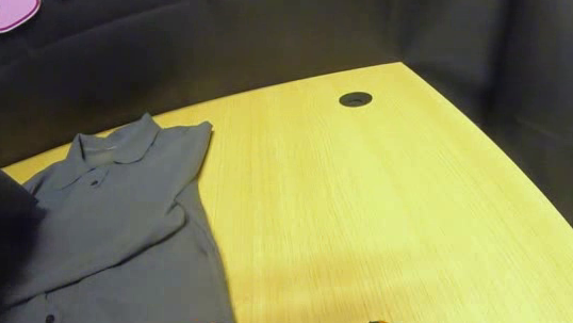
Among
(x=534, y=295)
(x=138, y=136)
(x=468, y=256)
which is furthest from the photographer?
(x=138, y=136)

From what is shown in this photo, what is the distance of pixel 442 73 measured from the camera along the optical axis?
0.599 m

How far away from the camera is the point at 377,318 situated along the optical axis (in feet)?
0.754

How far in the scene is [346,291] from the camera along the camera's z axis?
0.257m

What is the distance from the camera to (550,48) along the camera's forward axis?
14.82 inches

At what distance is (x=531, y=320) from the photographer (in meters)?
0.184

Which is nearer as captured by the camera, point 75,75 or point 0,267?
point 0,267

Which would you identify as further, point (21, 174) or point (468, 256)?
point (21, 174)

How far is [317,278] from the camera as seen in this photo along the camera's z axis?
27.4 centimetres

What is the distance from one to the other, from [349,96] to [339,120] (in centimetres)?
8.3

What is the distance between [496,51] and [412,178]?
0.376 metres

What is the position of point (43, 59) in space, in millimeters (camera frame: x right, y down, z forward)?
(-432, -217, 472)

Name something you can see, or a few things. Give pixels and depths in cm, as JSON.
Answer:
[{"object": "wood table", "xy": [411, 219], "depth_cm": 30.5}]

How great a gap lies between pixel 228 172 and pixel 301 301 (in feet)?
0.750

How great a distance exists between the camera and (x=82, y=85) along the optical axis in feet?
1.778

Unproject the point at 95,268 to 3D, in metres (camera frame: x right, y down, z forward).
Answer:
(-0.217, 0.133, 0.326)

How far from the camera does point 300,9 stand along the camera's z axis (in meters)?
0.519

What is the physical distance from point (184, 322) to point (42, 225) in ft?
1.055
